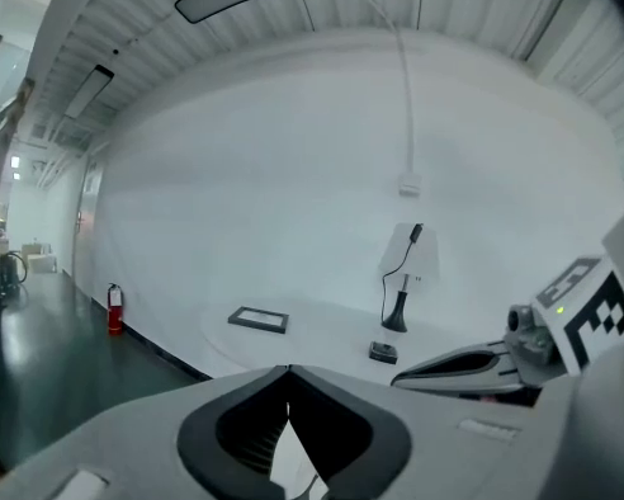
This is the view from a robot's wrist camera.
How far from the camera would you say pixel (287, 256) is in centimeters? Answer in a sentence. Pixel (287, 256) has a depth from the camera of 90.6 cm.
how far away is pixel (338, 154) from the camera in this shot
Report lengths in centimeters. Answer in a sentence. The distance between the lens and pixel (338, 154) is 89.8 cm.
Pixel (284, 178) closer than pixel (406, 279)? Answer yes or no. no
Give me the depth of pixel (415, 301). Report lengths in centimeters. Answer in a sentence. The scene depth at pixel (415, 301) is 76.9 cm.
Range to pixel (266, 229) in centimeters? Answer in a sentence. The camera sees pixel (266, 229) at a depth of 94.1 cm.
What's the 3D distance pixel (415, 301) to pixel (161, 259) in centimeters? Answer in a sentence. Going straight from pixel (415, 301) to pixel (161, 259) covers 154.5 cm.
